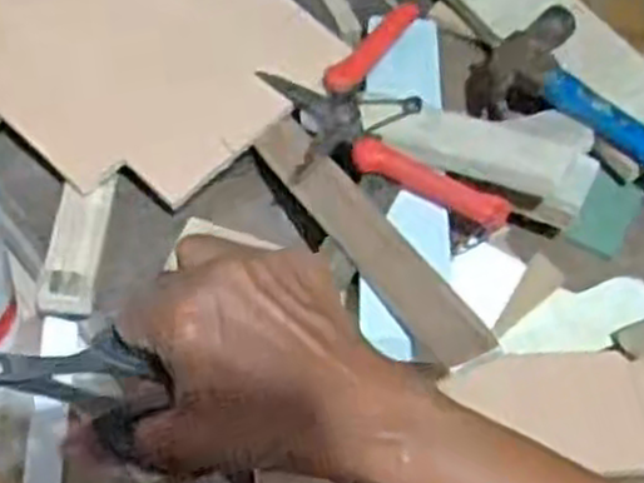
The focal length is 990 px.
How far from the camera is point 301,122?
63.2 centimetres

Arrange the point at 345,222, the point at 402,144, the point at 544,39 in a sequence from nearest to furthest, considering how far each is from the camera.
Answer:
the point at 345,222
the point at 402,144
the point at 544,39

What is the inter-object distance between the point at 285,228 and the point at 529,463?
32.0 centimetres

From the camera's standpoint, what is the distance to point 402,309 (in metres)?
0.511

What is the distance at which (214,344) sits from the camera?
33.0 cm

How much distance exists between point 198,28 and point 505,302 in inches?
10.55

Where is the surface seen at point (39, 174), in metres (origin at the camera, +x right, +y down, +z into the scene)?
(-0.180, -0.042, 0.626)

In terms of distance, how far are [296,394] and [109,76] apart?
375 mm

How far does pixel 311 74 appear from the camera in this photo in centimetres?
64.1

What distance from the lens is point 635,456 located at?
0.561 m

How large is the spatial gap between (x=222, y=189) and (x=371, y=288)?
6.38 inches

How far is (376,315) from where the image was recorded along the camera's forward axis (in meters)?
0.521

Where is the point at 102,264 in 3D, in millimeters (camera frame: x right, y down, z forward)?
(-129, 14, 574)

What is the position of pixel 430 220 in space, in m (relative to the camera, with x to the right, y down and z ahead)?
(0.062, -0.011, 0.577)

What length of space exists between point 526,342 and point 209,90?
25.4 cm

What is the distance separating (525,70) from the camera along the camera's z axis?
2.212 feet

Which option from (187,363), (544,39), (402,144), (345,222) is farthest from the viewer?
(544,39)

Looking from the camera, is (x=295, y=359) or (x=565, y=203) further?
(x=565, y=203)

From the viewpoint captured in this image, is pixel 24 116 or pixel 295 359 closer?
pixel 295 359

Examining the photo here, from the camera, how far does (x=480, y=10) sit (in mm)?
748

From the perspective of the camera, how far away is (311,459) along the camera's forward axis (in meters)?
0.331

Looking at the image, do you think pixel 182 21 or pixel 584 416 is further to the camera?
pixel 182 21

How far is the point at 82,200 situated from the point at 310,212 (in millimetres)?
142
